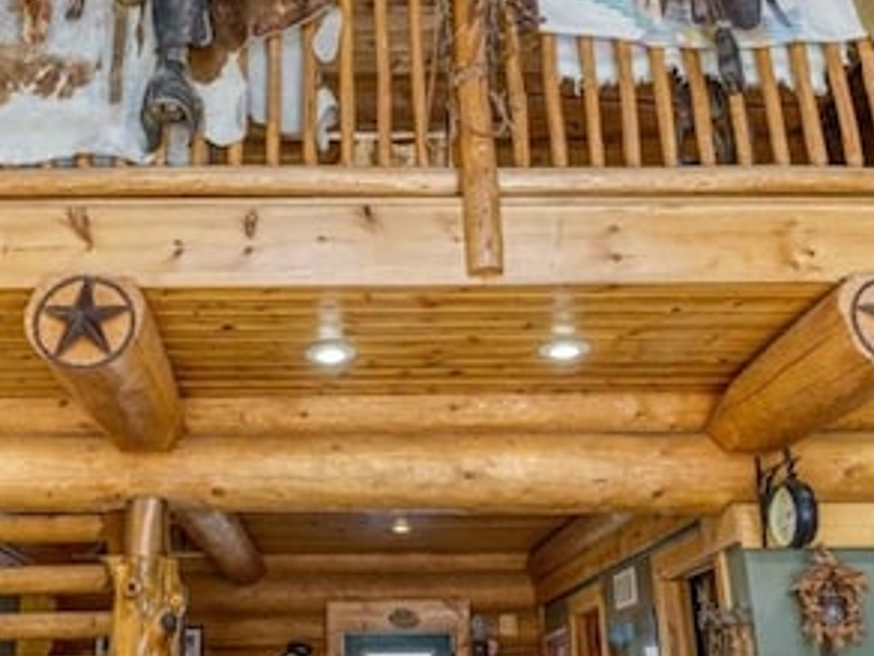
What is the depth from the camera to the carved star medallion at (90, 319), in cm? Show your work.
Edges: (32, 321), (136, 321)
Actual span parallel to the image plane ≈ 29.8 cm
Apparent span = 136 − 32 = 104 px
Focal length ≈ 960 px
Distance from the camera = focal length × actual span / apparent span = 960 × 29.8 / 104 = 275.1 cm
